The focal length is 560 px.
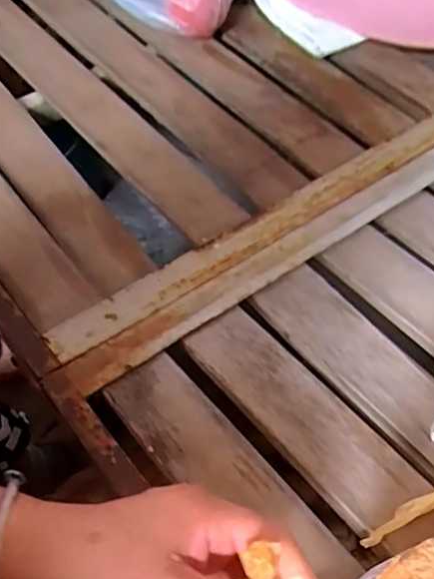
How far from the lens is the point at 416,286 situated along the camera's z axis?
471 millimetres

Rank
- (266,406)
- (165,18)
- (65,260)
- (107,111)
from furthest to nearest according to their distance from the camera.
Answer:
1. (165,18)
2. (107,111)
3. (65,260)
4. (266,406)

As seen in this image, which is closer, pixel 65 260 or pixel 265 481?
pixel 265 481

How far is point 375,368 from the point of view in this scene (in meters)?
0.423

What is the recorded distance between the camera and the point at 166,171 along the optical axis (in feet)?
1.808

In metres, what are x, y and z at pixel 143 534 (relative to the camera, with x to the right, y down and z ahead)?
(-0.031, 0.104, 0.223)

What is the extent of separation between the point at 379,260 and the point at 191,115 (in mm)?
253

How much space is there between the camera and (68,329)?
0.428 metres

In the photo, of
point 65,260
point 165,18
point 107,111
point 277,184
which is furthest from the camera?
point 165,18

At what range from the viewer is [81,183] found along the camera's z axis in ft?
1.743

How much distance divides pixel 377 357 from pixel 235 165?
24.2 centimetres

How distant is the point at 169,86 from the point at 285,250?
26.4 cm

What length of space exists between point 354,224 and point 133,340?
9.01 inches

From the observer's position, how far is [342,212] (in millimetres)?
536

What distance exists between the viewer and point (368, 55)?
2.310 feet

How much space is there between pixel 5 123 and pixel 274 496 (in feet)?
1.429

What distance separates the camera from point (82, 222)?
51.5cm

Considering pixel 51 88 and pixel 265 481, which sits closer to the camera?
pixel 265 481

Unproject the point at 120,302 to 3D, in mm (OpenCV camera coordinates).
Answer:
(-79, 13, 451)

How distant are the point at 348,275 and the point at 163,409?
0.652 ft

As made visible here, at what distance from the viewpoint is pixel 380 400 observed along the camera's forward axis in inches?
16.00

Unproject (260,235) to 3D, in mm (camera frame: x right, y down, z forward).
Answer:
(36, -43, 506)

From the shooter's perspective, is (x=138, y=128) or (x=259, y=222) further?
(x=138, y=128)
